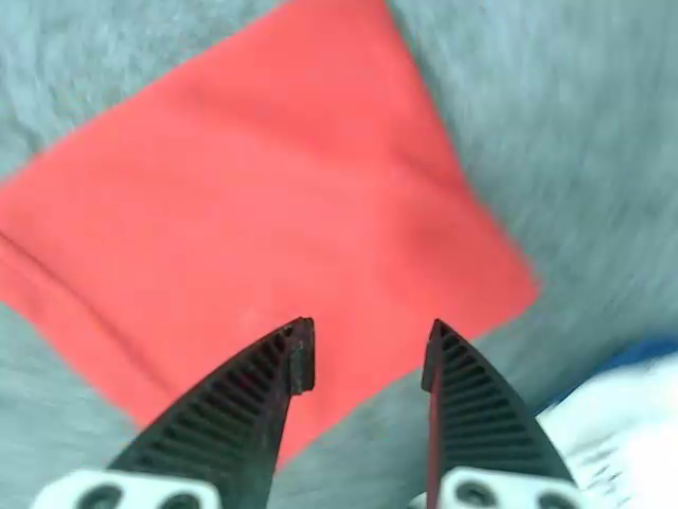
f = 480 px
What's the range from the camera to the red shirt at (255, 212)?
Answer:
approximately 7.8 inches
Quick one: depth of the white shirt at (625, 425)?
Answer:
approximately 7.7 inches
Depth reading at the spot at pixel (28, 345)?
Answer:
approximately 8.2 inches
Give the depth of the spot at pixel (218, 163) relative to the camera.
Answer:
approximately 7.6 inches
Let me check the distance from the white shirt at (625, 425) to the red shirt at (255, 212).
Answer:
approximately 6.9 inches
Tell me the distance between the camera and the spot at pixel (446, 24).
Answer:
approximately 7.3 inches
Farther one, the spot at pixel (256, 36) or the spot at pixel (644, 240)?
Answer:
the spot at pixel (644, 240)
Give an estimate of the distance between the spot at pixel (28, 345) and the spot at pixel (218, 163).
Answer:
approximately 4.6 inches
